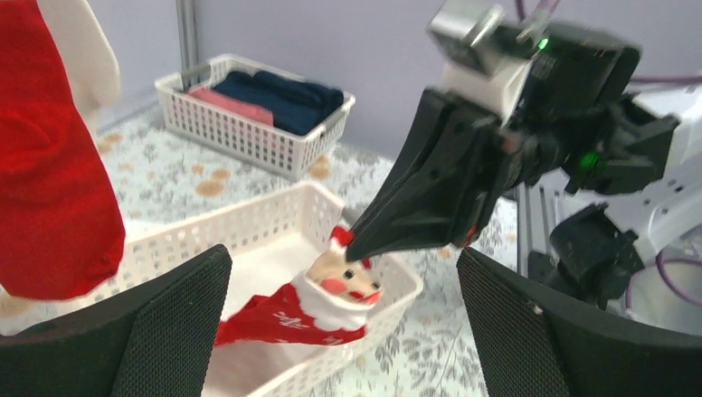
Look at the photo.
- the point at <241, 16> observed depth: 77.5 centimeters
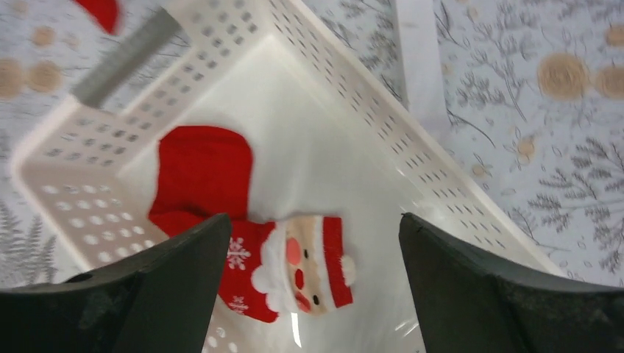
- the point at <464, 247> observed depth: 9.8 centimeters
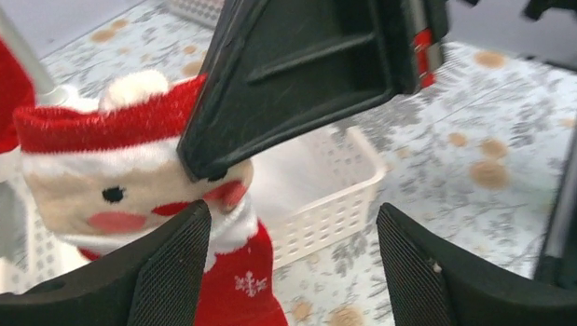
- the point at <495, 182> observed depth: 40.6 centimeters
